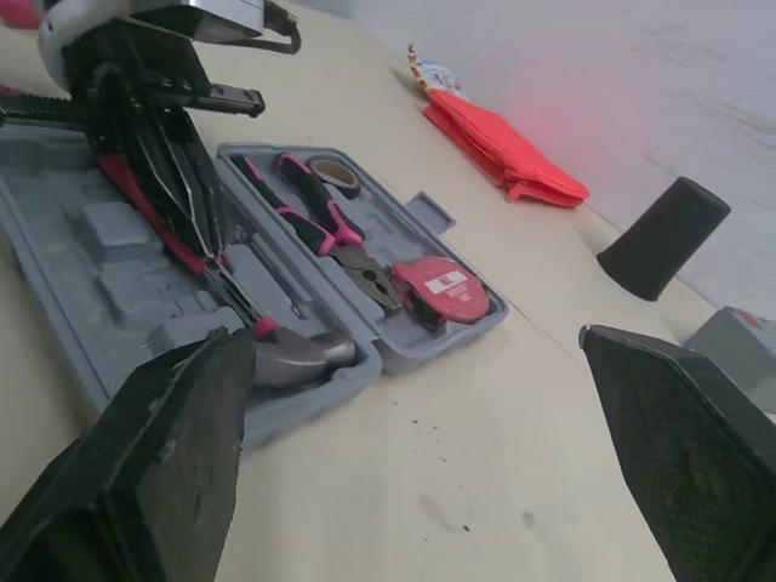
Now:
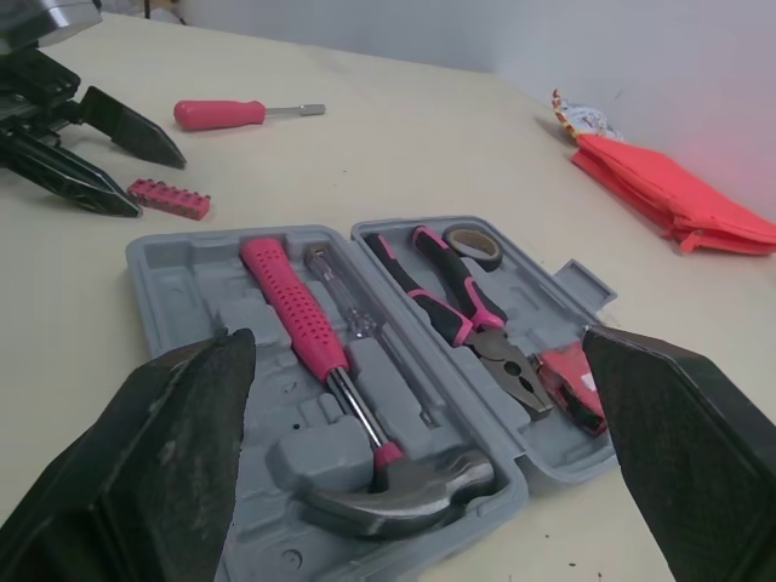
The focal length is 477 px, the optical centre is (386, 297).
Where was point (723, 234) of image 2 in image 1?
[541, 186]
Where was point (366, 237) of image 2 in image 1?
[233, 157]
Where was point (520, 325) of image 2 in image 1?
[376, 244]
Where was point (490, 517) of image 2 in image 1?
[353, 380]
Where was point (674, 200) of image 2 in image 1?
[506, 154]
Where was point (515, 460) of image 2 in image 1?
[372, 341]
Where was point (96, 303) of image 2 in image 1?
out of view
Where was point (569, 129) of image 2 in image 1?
[422, 84]
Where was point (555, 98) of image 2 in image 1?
[411, 53]
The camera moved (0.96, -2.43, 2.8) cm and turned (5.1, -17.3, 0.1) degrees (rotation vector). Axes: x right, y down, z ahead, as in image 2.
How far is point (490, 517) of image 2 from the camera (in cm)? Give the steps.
Same point in image 1: (353, 380)
Lens distortion: small
Corrected for the turn = (353, 380) rotated by (-5.1, 17.3, -0.1) degrees = (500, 428)
Parallax in y = 428 − 517 = -89 px
Pixels from centre = 428 − 297 = 131 px
Depth = (focal length × move down − pixels from centre × move ahead) ÷ parallax = (477 × (-2.43) − 131 × 2.8) ÷ (-89) = (-1159.11 − 366.8) ÷ (-89) = -1525.91 ÷ (-89) = 17.1 cm
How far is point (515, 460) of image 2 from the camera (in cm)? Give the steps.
Same point in image 1: (372, 341)
Lens distortion: small
Corrected for the turn = (372, 341) rotated by (-5.1, 17.3, -0.1) degrees = (520, 387)
Parallax in y = 387 − 460 = -73 px
Pixels from centre = 387 − 297 = 90 px
Depth = (focal length × move down − pixels from centre × move ahead) ÷ parallax = (477 × (-2.43) − 90 × 2.8) ÷ (-73) = (-1159.11 − 252) ÷ (-73) = -1411.11 ÷ (-73) = 19.3 cm
